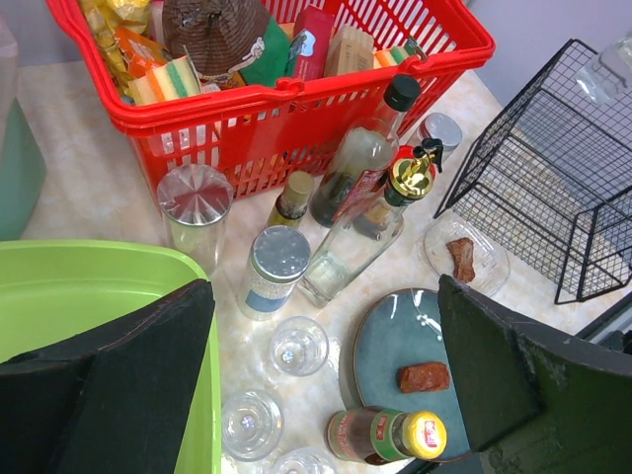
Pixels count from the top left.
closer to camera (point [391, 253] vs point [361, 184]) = point [361, 184]
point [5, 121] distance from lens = 0.323 meters
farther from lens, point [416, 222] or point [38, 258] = point [416, 222]
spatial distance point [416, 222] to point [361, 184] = 0.192 meters
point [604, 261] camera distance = 0.700 meters
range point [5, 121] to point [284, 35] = 0.355 meters
